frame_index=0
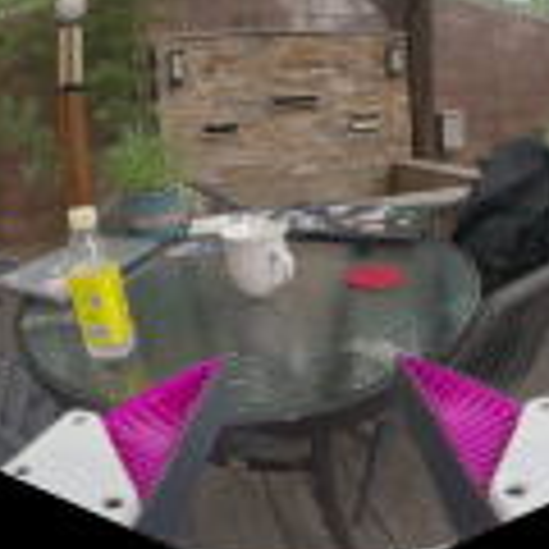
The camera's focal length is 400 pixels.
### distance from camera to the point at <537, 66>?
12.3 feet

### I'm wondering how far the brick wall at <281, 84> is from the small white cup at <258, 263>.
11.3 feet

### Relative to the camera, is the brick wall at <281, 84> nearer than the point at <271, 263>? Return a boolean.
false

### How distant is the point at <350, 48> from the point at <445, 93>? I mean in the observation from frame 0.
3.9 feet

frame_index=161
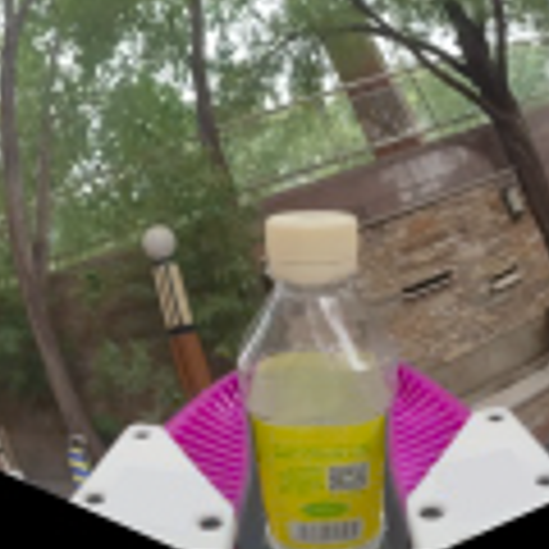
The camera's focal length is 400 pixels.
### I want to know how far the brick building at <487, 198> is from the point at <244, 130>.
7.8 feet

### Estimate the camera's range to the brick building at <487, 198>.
10.9 feet

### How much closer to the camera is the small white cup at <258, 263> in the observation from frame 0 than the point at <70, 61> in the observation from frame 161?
7.4 feet

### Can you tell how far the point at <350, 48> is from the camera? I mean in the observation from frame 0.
11.4 feet

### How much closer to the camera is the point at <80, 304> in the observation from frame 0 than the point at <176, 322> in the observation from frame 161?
7.8 feet

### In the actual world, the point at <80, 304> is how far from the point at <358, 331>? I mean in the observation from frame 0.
1.1 feet

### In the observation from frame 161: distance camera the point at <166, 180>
10.4 feet

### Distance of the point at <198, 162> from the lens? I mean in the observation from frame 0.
12.0 feet

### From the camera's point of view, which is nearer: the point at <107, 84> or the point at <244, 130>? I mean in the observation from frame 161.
the point at <107, 84>

